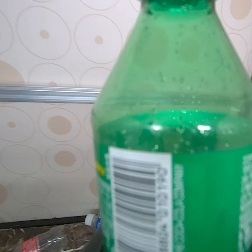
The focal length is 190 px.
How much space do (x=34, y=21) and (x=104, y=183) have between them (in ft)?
1.571

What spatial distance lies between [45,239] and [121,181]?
64.8cm

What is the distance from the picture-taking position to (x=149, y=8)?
0.065 m

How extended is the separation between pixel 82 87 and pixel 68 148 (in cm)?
20.2

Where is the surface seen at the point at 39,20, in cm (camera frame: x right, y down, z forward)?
(-17.5, -20.9, 44.9)

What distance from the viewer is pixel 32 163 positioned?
2.174 ft

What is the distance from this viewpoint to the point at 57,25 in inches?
17.72

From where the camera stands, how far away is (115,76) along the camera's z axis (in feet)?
0.217

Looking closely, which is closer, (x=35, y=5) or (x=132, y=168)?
(x=132, y=168)

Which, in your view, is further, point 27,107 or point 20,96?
point 27,107

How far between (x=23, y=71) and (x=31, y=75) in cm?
1.5

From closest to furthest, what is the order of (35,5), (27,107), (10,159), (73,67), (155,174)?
(155,174), (35,5), (73,67), (27,107), (10,159)

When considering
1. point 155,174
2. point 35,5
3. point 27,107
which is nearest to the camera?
point 155,174

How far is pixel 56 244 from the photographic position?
0.637 meters

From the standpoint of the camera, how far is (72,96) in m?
0.506

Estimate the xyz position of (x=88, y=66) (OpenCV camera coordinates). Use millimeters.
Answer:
(-84, -137, 496)

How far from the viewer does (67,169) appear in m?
0.673

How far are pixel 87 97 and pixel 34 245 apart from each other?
15.42 inches

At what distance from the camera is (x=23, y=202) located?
2.423ft

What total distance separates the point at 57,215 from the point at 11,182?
17.8 cm

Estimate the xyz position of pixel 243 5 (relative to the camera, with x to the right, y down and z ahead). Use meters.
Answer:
(0.282, -0.277, 0.387)

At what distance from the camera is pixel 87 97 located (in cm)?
50.4

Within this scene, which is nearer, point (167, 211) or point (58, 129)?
point (167, 211)
